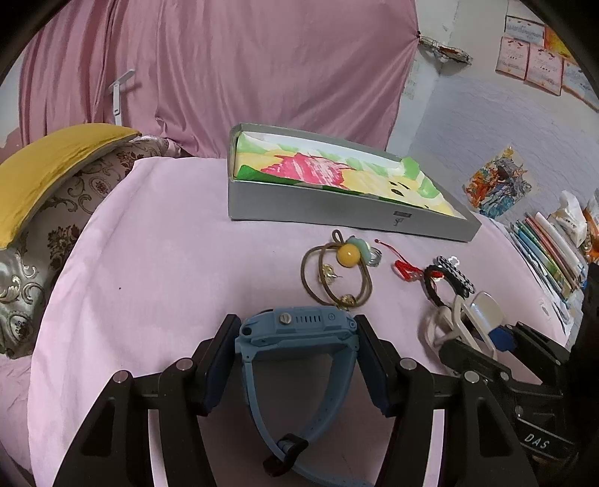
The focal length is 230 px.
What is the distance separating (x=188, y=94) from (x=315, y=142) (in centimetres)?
93.7

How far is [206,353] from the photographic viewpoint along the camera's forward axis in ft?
0.264

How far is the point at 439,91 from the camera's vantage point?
0.886 meters

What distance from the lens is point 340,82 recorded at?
88.8 cm

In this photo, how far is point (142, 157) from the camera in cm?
58.4

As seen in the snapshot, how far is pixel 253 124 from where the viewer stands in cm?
33.4

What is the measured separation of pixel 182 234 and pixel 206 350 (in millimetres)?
111

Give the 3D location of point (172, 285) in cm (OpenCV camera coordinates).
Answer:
(-7.8, 1.6, 13.1)

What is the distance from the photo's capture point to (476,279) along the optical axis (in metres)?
0.222

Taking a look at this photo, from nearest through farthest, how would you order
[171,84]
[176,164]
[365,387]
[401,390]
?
[401,390], [365,387], [176,164], [171,84]

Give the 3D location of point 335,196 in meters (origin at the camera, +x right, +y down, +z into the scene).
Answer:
(0.032, -0.052, 0.181)

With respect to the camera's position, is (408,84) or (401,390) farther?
(408,84)

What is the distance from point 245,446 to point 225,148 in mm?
1260

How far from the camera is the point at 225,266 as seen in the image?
6.00 inches

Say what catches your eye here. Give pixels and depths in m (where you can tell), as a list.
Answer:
- grey box (337,210): 0.195 m
- brown hair tie (335,277)
- pink bedspread (150,262): 0.138 m
- blue watch (296,330): 0.088 m

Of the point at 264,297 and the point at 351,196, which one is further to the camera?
the point at 351,196

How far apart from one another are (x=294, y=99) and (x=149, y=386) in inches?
48.26

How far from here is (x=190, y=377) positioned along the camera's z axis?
67 millimetres
